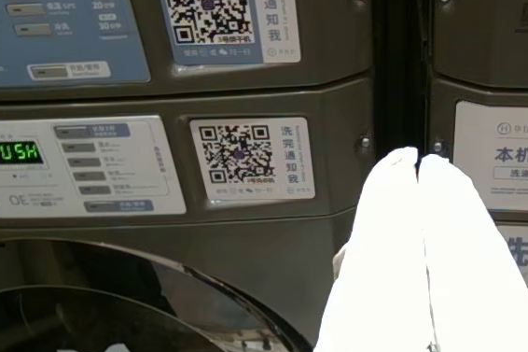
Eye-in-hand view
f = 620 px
Exceeds 7 cm in width: the QR sticker @ <254, 151>? -> yes
Let me know the depth of the QR sticker @ <254, 151>. A rough figure will do. -> About 55 cm.
